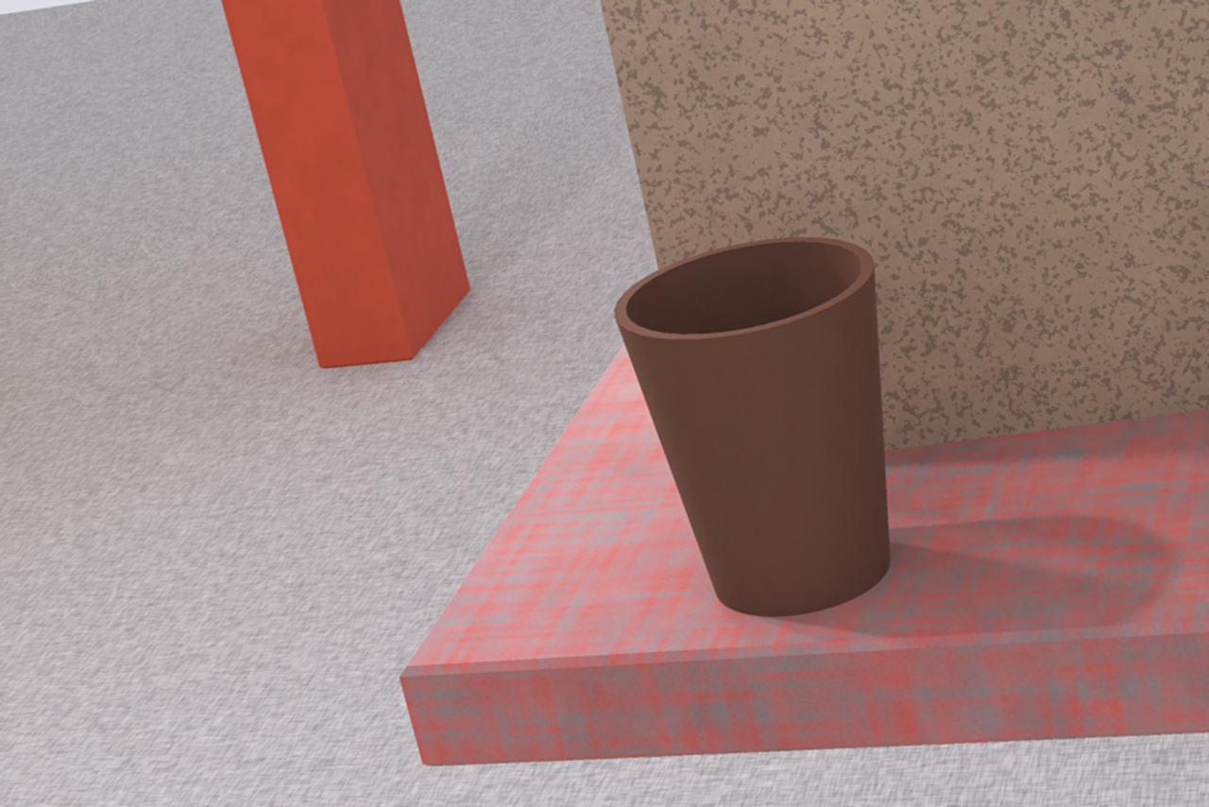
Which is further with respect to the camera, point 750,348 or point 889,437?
point 889,437

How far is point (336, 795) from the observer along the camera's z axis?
2469mm

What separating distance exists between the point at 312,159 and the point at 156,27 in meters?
2.32

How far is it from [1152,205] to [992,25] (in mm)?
65

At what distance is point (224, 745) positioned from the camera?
2.60 metres

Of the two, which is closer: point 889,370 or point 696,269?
point 696,269

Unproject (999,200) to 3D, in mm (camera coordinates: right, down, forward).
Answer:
(105, -54, 745)

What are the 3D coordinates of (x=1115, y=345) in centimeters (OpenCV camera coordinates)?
(13.9, -1.6, 75.7)

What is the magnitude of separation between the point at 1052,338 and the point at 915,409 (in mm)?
43

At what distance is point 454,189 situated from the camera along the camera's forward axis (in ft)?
13.49

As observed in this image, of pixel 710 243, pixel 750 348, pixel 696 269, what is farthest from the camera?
pixel 710 243

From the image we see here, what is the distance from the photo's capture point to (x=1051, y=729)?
0.67 metres

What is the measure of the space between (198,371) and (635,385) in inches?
109.64

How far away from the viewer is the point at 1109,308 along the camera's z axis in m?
0.75

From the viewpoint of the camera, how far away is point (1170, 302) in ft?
2.46

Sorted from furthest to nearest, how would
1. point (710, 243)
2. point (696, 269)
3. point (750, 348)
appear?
point (710, 243) → point (696, 269) → point (750, 348)

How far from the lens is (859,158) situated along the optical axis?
0.75 meters

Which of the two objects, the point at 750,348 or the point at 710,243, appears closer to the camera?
the point at 750,348

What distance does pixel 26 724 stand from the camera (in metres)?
2.74

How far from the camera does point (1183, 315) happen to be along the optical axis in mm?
750

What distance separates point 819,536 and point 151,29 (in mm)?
5050

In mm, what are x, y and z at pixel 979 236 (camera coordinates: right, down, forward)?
(101, -45, 750)

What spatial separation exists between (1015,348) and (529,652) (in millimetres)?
161
